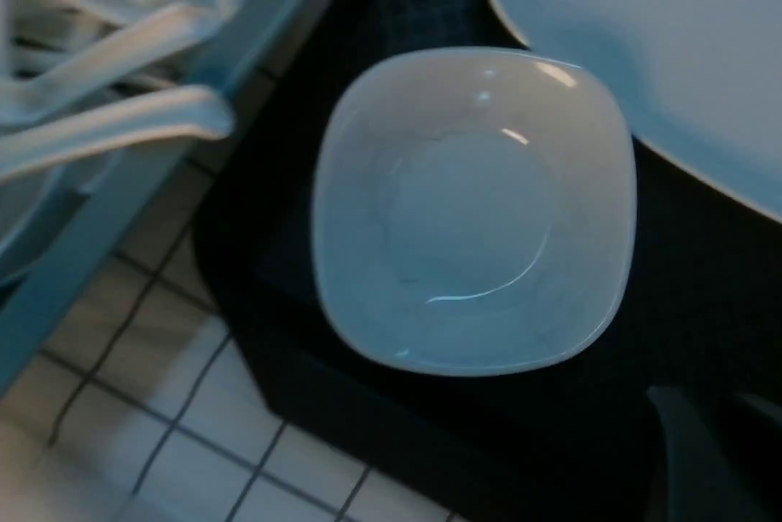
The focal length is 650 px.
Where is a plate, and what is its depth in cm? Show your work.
Pixel: (472, 225)
Endpoints: (467, 375), (479, 48)
Size in the image = √((479 - 467)² + (375 - 48)²) = 327 px
Physical size ≈ 12.9 cm
Depth = focal length × physical size / size in the image = 650 × 12.9 / 327 = 25.6 cm
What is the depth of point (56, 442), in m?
0.263
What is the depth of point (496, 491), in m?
0.258
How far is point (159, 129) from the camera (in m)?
0.190
